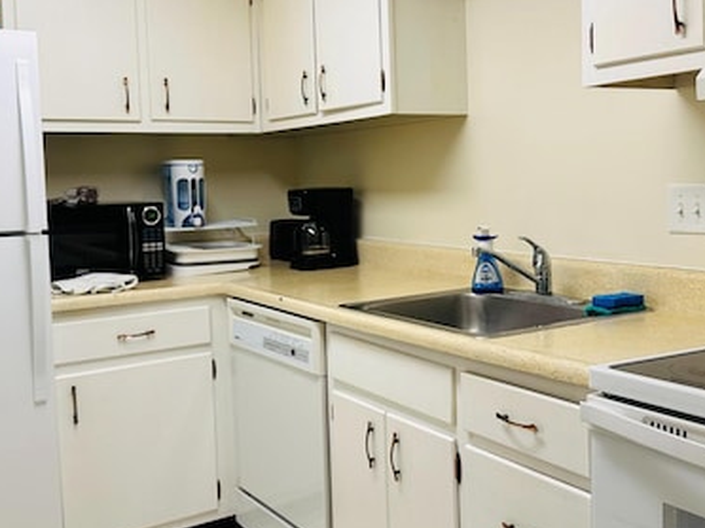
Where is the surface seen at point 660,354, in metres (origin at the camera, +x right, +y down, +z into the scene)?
(0.54, 0.16, 1.47)

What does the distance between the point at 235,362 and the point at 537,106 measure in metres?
1.26

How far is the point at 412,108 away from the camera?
8.35 ft

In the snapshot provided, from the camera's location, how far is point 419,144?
2.86 m

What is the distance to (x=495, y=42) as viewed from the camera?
2.50 meters

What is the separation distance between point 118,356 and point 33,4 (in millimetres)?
1222

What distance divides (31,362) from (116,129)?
997mm

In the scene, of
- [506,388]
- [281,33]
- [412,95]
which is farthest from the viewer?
[281,33]

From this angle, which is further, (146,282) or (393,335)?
(146,282)

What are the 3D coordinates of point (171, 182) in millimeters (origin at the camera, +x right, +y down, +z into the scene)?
(-688, -311, 3162)

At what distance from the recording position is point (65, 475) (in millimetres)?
2576

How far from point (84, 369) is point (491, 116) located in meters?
1.48

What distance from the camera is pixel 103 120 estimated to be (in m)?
2.93

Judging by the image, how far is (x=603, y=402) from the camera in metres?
1.34

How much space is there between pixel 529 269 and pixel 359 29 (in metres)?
0.92

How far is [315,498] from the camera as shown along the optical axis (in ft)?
7.69

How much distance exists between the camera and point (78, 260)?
115 inches

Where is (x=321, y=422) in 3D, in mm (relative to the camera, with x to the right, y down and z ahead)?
(-85, 433, 2289)

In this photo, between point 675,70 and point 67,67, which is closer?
point 675,70

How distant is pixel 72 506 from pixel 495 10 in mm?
1990

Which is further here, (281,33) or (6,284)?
(281,33)

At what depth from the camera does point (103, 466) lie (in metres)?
2.63

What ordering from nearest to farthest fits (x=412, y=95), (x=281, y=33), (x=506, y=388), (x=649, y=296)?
(x=506, y=388) → (x=649, y=296) → (x=412, y=95) → (x=281, y=33)
